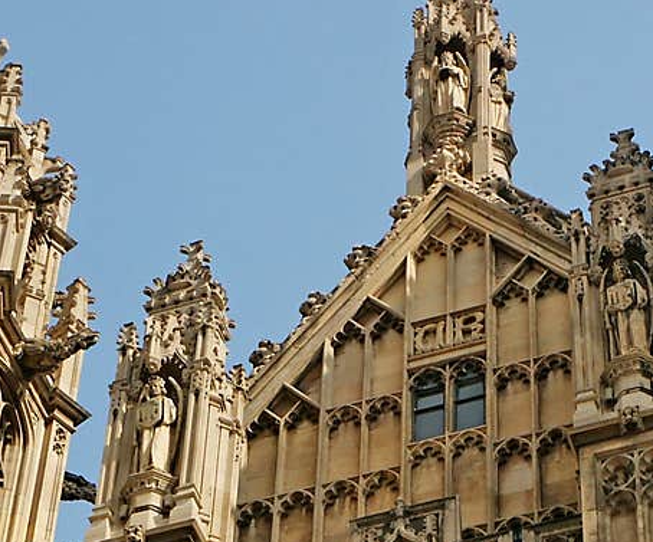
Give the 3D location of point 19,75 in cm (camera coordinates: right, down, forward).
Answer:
(-448, -285, 3616)

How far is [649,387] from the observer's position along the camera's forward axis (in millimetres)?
26001

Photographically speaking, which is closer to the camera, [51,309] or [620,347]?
[620,347]

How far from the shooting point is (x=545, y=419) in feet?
92.5

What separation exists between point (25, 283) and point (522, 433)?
8.98 m

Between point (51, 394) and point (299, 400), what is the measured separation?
5.46m

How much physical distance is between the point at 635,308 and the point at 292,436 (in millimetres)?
4984

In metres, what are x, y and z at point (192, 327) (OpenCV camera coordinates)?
(-1.62, 0.68, 29.60)

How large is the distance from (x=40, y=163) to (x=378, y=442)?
8.94 meters

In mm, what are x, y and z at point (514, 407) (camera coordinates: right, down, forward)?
(2197, 1599, 28596)

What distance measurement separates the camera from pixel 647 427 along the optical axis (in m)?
25.4

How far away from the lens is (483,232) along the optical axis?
103 feet

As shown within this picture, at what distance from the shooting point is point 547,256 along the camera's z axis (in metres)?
30.5

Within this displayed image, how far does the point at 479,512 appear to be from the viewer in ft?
89.8

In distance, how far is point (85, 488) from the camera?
3658 centimetres

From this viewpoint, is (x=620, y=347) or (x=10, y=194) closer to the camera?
(x=620, y=347)

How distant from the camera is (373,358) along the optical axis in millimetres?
30298

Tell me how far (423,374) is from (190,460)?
131 inches

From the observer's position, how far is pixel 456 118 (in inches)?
1367

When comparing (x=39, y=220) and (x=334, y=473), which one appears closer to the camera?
(x=334, y=473)

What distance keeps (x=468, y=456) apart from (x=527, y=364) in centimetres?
151
